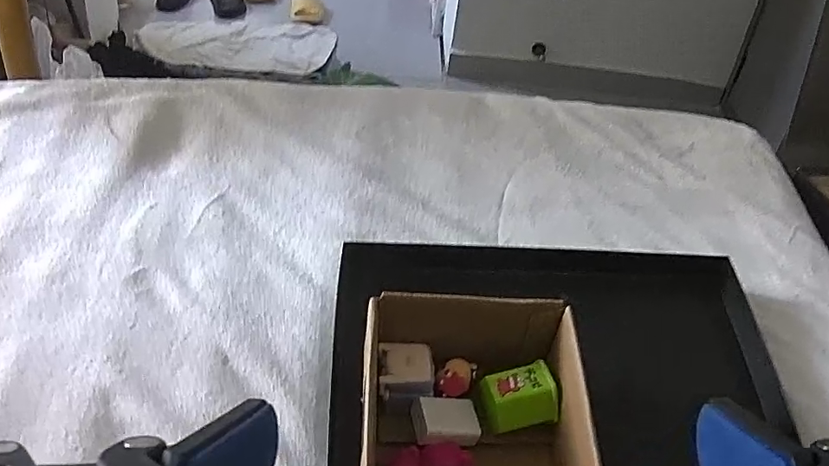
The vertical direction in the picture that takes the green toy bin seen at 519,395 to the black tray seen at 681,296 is up.
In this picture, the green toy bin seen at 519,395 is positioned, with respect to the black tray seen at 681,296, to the left.
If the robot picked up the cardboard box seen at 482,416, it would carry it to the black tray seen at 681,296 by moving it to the right in the frame.
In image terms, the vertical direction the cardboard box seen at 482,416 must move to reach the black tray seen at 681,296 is up.
